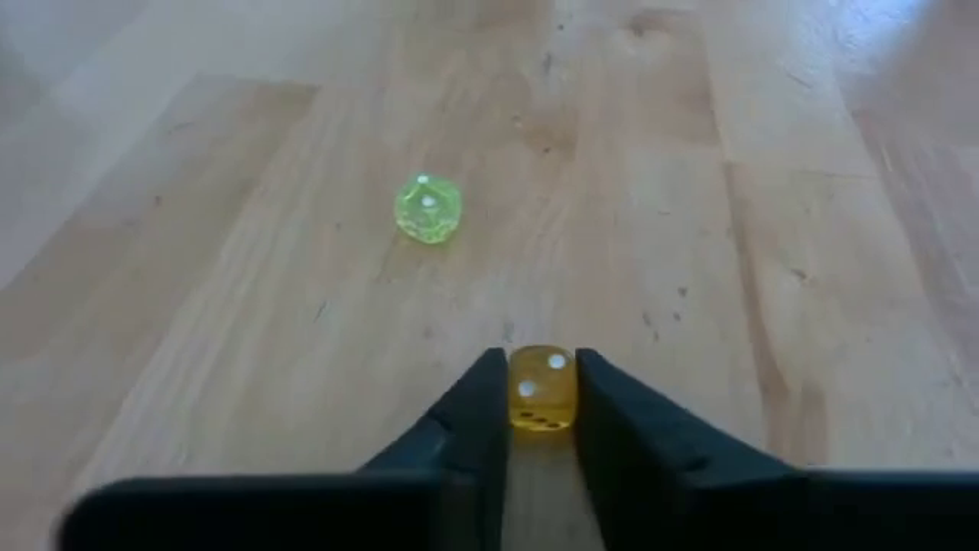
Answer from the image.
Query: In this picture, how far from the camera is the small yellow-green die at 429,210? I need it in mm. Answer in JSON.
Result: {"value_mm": 112}
